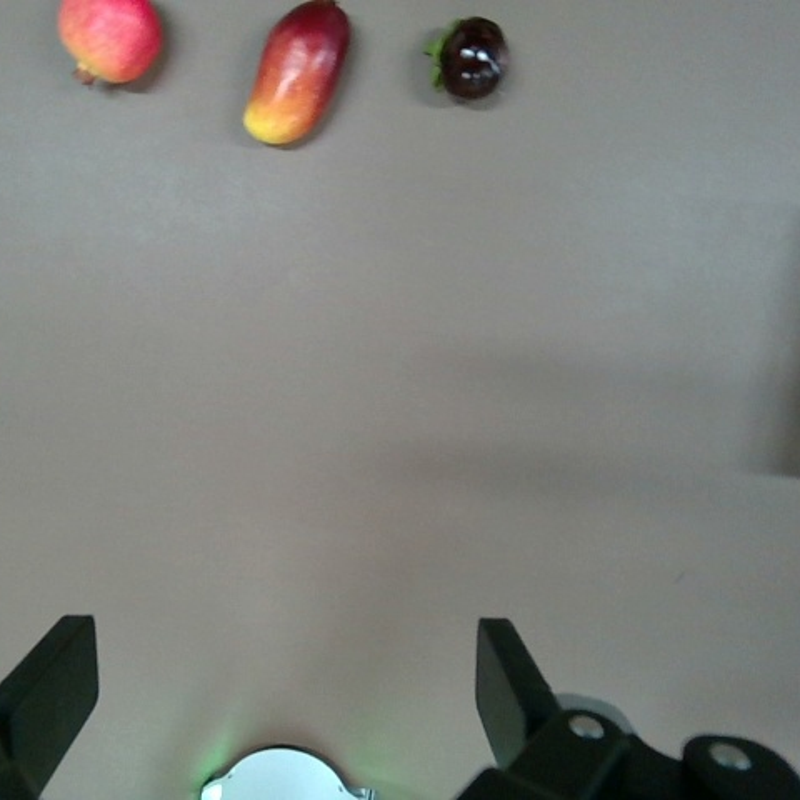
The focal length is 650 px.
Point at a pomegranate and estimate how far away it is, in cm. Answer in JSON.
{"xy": [114, 37], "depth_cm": 51.8}
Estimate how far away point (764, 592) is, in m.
0.65
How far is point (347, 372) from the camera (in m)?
0.63
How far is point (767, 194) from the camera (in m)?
0.57
